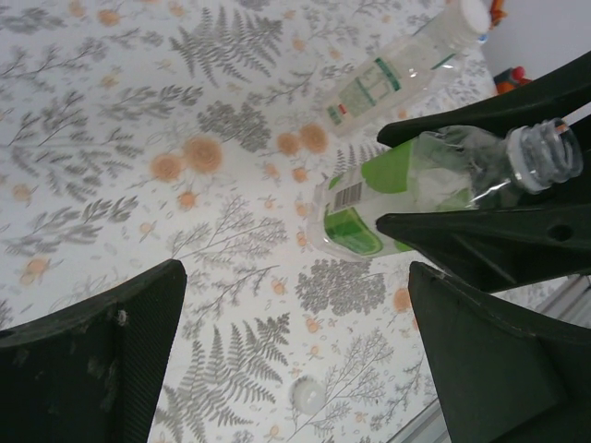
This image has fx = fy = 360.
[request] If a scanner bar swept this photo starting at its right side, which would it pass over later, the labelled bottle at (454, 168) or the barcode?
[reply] the barcode
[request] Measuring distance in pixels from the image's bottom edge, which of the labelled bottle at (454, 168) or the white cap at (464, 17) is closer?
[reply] the labelled bottle
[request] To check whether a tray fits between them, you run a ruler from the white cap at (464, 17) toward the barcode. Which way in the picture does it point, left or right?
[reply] left
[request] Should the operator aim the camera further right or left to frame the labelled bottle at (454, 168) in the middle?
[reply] right
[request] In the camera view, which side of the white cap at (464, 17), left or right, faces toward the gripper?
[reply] left
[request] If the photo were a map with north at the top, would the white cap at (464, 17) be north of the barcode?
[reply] yes
